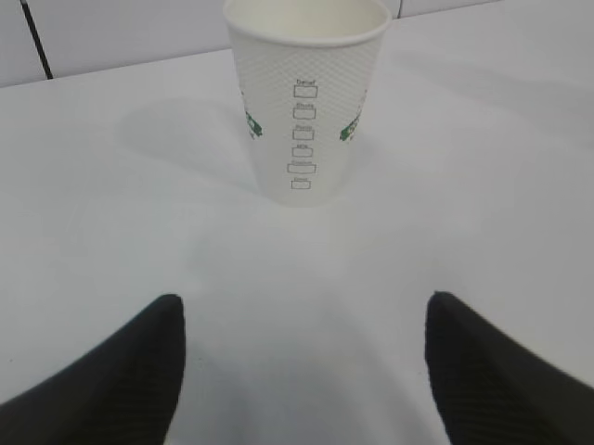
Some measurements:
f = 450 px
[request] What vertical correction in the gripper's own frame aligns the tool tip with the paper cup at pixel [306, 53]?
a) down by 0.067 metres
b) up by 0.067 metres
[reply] b
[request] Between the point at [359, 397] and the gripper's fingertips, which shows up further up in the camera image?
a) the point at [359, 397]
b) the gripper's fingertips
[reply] b
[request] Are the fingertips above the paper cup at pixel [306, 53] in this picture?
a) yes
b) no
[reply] b
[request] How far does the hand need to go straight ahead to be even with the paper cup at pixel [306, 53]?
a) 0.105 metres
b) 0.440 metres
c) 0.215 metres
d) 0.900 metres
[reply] a
